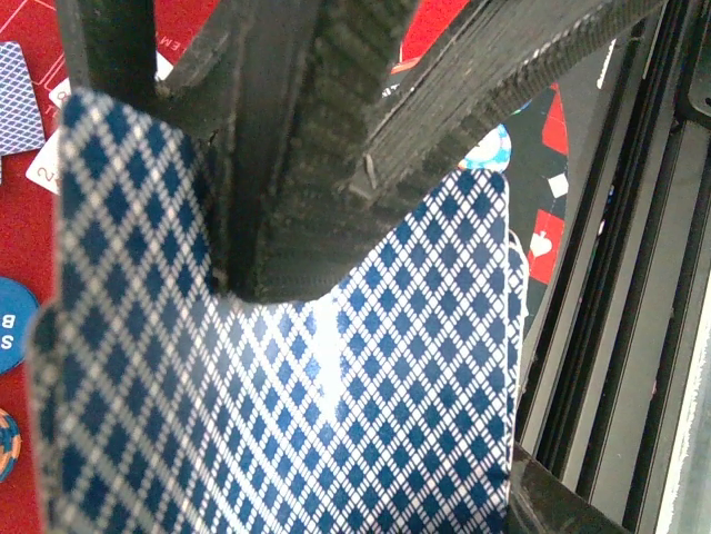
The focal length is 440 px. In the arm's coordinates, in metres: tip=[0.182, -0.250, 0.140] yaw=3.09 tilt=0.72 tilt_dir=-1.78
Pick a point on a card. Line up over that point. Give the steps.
Card: pixel (20, 121)
Going straight down, the gripper lands at: (359, 420)
Offset right in the image ≈ -0.165 m
Offset up in the image ≈ 0.140 m
Image right, in the arm's axes = (cos(yaw), sin(yaw)) = (cos(3.09), sin(3.09)) = (-0.999, 0.052)
Image up, in the arm's axes = (-sin(yaw), cos(yaw)) = (-0.052, -0.999)
Move = offset right · image right + offset up · image up = -0.165 · (-0.999, 0.052) + 0.140 · (-0.052, -0.999) = (0.158, -0.148) m
New position = tip + move = (0.182, -0.250) + (0.158, -0.148) = (0.340, -0.398) m
Distance to move = √(0.158² + (-0.148)²) = 0.216 m
Lined up already (within 0.02 m)? 0.216 ≥ 0.02, so no
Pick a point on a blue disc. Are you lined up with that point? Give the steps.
Blue disc: pixel (18, 303)
Going straight down, the gripper lands at: (359, 420)
Offset right in the image ≈ -0.148 m
Offset up in the image ≈ 0.043 m
Image right, in the arm's axes = (cos(yaw), sin(yaw)) = (cos(3.09), sin(3.09)) = (-0.999, 0.052)
Image up, in the arm's axes = (-sin(yaw), cos(yaw)) = (-0.052, -0.999)
Move = offset right · image right + offset up · image up = -0.148 · (-0.999, 0.052) + 0.043 · (-0.052, -0.999) = (0.146, -0.051) m
New position = tip + move = (0.182, -0.250) + (0.146, -0.051) = (0.328, -0.301) m
Distance to move = √(0.146² + (-0.051)²) = 0.155 m
Lined up (within 0.02 m)? 0.155 ≥ 0.02, so no
